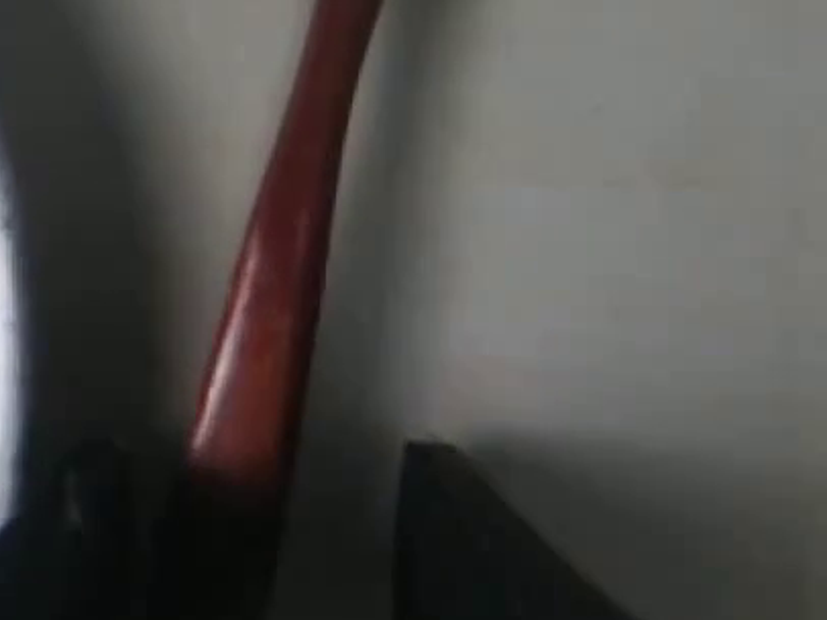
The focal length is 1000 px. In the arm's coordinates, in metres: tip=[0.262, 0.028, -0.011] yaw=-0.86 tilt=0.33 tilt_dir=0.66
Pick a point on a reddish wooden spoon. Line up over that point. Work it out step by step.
Reddish wooden spoon: at (221, 529)
Going straight down, the gripper lands at: (270, 515)
Offset right in the image ~ -0.006 m
Offset up in the image ~ 0.001 m
Image right, in the arm's axes = (cos(yaw), sin(yaw)) = (cos(-0.86), sin(-0.86)) = (0.652, -0.758)
Image up, in the arm's axes = (-sin(yaw), cos(yaw)) = (0.758, 0.652)
Move = offset right * image right + offset up * image up = -0.006 * (0.652, -0.758) + 0.001 * (0.758, 0.652) = (-0.003, 0.005) m
Goal = tip + move = (0.262, 0.028) + (-0.003, 0.005) = (0.259, 0.033) m
Length of the move = sqrt((-0.003)**2 + 0.005**2) = 0.006 m
Lined up already (within 0.02 m)? 0.006 < 0.02, so yes
